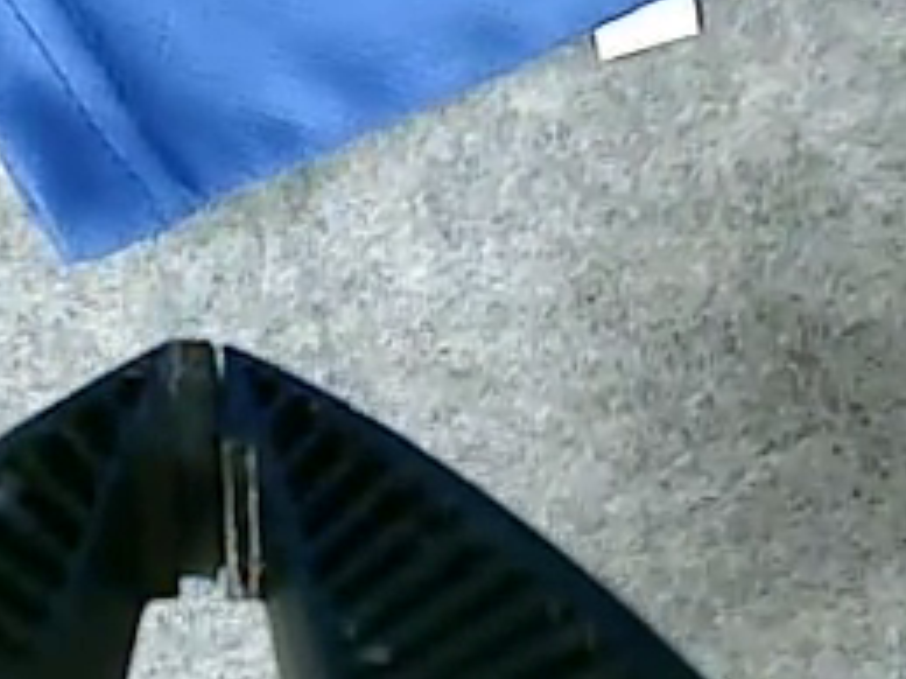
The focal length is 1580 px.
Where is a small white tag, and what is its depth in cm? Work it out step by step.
Position in the image: (666, 22)
Edges: (596, 40), (700, 8)
Size in pixels = sqrt((700 - 596)^2 + (40 - 8)^2) = 109 px
Actual size ≈ 1.4 cm
Depth = focal length * actual size / size in pixels = 1580 * 1.4 / 109 = 20.3 cm
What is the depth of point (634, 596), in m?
0.25
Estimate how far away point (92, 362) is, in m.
0.23
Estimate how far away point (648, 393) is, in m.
0.24
